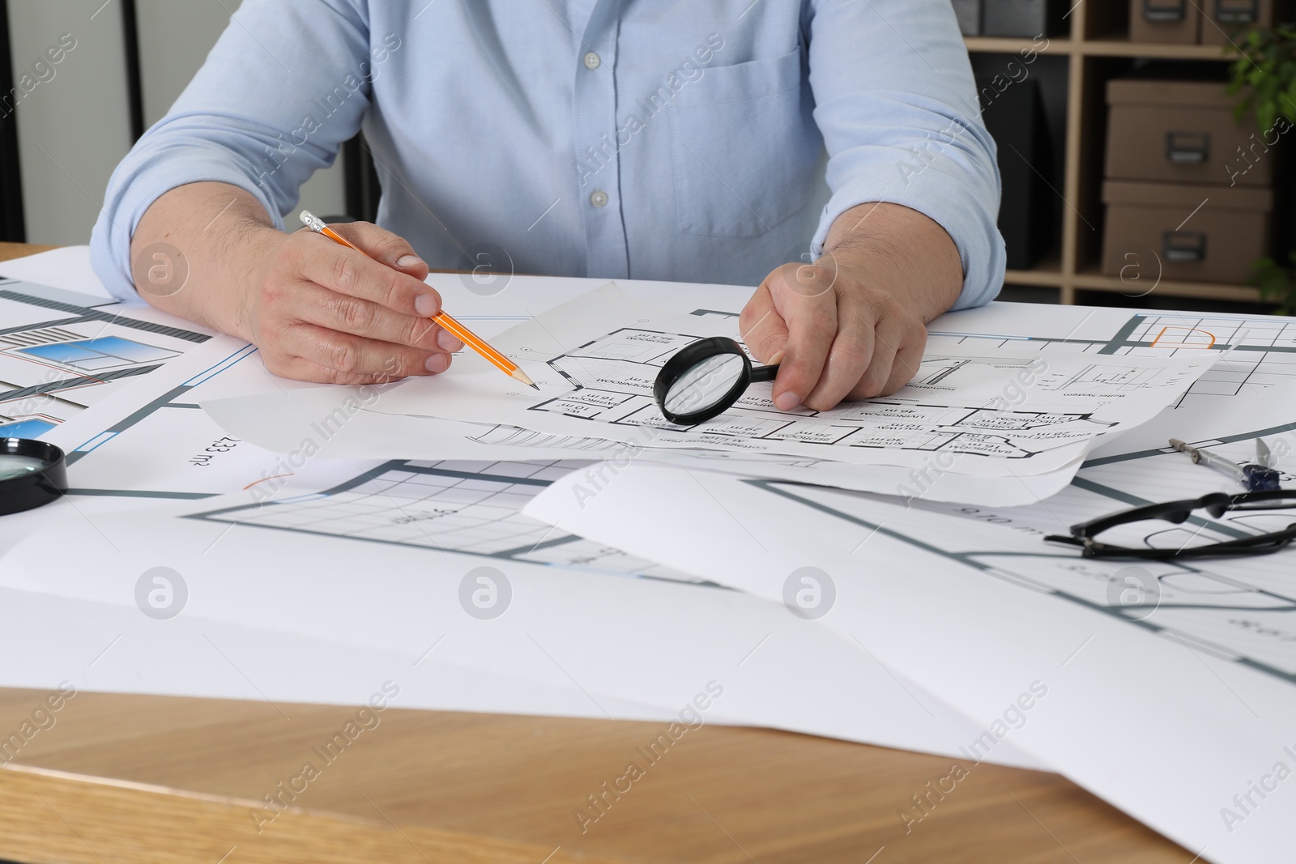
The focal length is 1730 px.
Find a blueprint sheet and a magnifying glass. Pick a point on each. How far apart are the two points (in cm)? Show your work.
Blueprint sheet: pixel (897, 427), depth ≈ 104.4 cm
Magnifying glass: pixel (705, 380), depth ≈ 108.5 cm
Difference in the image plane ≈ 11.8 cm
Depth difference = 108.5 - 104.4 = 4.1 cm
Distance = sqrt(difference in the image plane^2 + depth difference^2) = sqrt(11.8^2 + 4.1^2) = 12.5 cm
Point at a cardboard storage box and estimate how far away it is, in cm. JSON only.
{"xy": [1185, 231], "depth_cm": 292.5}
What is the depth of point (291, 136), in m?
1.576
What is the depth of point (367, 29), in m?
1.621
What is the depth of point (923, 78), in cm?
148.3
